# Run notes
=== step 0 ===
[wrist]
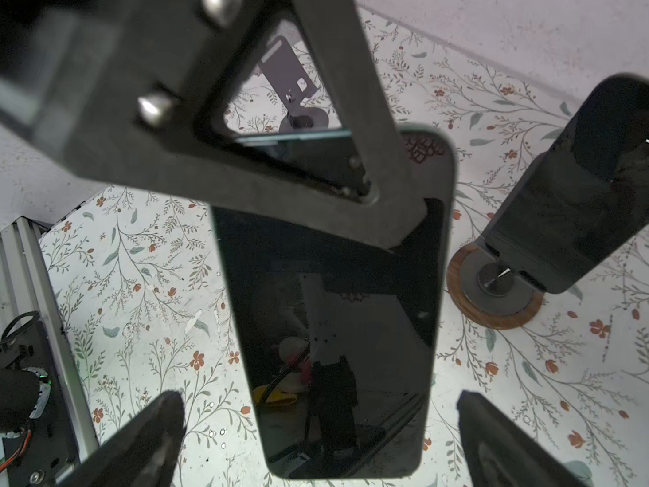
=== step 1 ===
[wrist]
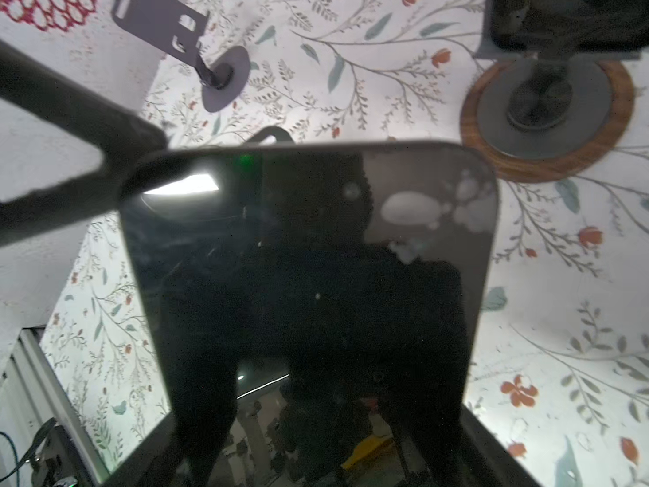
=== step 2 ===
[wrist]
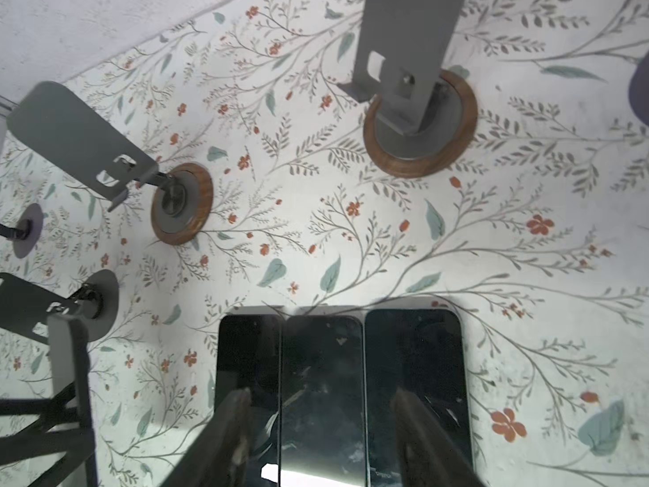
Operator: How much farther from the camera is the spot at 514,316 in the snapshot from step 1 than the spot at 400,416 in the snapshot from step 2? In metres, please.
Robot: 0.094
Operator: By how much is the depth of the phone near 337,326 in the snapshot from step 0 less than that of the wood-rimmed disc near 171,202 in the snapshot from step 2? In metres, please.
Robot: 0.236
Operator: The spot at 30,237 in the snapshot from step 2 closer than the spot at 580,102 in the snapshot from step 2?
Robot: no
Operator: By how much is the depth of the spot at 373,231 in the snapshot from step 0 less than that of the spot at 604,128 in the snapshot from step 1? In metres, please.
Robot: 0.093
